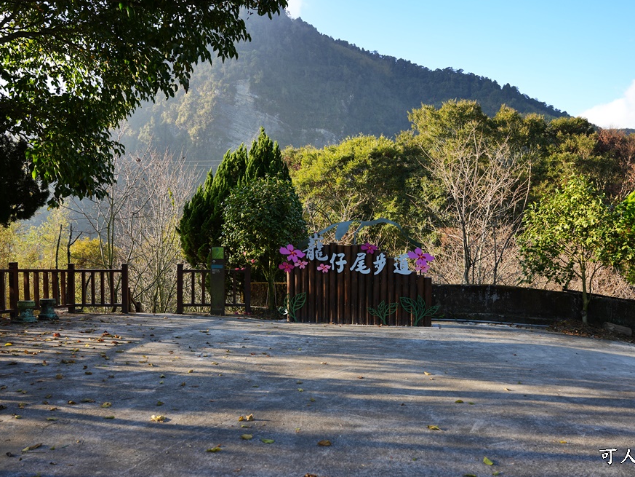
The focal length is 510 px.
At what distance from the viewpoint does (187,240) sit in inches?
542

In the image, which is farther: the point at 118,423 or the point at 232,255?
the point at 232,255

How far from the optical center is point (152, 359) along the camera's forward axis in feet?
19.3

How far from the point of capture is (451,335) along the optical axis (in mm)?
8083

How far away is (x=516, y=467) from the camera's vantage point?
301 cm

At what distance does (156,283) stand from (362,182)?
33.8 ft

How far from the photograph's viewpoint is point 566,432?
140 inches

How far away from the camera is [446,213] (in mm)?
15407

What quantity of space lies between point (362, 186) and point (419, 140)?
4.32 m

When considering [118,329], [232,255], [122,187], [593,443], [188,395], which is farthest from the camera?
[122,187]

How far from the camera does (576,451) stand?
10.6 feet

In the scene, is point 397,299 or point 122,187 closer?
point 397,299

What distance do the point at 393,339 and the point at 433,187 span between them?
15329 millimetres

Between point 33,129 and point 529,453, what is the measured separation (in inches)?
343

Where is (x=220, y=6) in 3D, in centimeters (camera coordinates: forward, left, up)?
(756, 141, 340)

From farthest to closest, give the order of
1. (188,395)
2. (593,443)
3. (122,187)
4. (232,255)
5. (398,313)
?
(122,187) → (232,255) → (398,313) → (188,395) → (593,443)

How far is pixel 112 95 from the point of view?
8.82 meters

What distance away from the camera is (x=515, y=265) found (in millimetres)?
16698

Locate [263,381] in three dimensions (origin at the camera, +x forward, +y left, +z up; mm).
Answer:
(4916, 512, -1371)

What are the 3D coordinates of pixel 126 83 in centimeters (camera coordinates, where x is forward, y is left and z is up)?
(857, 314, 256)

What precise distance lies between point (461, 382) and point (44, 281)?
27.2 ft

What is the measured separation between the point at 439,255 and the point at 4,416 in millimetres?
15887

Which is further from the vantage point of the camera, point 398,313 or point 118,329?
point 398,313
